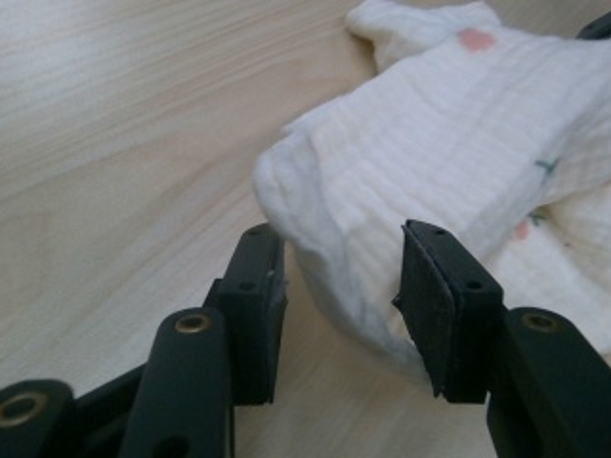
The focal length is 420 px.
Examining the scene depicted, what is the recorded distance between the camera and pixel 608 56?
0.526ft

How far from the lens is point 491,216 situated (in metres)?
0.126

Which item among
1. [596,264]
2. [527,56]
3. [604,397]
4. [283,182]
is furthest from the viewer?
[527,56]

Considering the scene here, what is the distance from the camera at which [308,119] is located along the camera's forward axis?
0.147 metres

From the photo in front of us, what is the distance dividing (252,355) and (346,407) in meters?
0.058

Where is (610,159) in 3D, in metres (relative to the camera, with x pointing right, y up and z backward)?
(0.112, 0.026, -0.151)

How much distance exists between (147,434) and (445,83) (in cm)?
15.8

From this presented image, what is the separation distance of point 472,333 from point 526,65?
0.137 meters

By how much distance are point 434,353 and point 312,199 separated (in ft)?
0.148

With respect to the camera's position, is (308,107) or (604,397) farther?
(308,107)

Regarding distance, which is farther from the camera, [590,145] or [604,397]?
[590,145]

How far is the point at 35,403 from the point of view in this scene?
0.055m

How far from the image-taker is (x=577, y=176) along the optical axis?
6.01 inches

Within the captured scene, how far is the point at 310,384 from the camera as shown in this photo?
0.396 ft

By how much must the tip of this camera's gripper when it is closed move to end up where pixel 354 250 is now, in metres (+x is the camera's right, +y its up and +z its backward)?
(0.004, 0.002, -0.001)

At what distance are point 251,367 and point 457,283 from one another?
0.040m

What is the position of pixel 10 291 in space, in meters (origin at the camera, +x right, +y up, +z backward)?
(-0.082, -0.017, -0.114)

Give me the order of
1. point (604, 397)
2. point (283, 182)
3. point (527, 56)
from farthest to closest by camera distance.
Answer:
point (527, 56) > point (283, 182) > point (604, 397)

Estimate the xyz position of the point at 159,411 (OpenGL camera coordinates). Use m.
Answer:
(-0.019, -0.023, -0.053)

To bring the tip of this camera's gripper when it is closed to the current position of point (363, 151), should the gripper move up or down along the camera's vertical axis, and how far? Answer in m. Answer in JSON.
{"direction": "up", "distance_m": 0.034}

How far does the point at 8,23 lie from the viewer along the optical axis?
161mm

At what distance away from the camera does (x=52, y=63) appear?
0.157 metres

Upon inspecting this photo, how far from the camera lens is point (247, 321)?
0.073m

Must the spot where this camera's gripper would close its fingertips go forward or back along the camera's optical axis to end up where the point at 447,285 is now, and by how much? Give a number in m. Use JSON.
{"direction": "back", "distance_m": 0.038}

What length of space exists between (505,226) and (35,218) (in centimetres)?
14.6

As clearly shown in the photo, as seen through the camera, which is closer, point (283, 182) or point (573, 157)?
point (283, 182)

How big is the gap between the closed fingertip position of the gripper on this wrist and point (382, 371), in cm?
4.1
